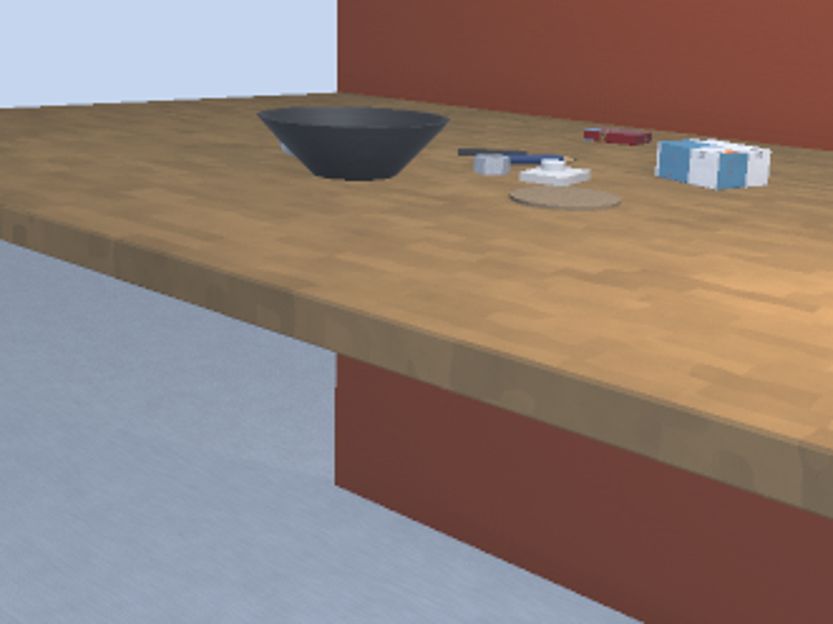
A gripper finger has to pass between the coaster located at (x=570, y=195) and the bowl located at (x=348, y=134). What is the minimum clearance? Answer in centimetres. 9.8
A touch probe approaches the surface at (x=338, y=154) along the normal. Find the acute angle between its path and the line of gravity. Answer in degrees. 47
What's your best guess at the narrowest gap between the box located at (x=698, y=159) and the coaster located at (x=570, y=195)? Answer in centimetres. 13.0
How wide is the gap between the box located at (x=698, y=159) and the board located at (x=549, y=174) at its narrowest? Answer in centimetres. 8.3
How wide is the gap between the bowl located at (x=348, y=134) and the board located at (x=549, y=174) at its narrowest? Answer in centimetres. 8.6
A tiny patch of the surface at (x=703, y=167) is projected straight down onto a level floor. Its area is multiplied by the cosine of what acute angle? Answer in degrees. 90
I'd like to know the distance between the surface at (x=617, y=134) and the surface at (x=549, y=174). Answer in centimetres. 36.0
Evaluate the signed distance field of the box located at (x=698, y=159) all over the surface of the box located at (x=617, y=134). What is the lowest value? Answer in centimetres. 21.4
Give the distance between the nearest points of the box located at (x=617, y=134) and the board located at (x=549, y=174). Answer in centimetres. 29.4
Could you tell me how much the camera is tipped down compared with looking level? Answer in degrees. 17
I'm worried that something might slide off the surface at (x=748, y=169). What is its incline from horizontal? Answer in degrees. 90
